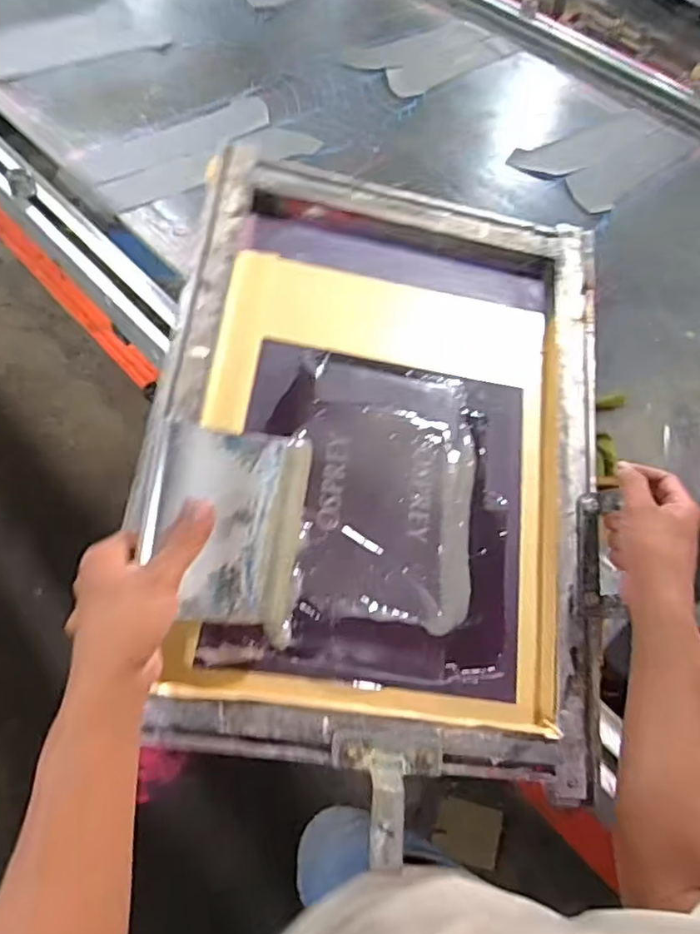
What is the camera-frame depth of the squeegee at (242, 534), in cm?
46.4
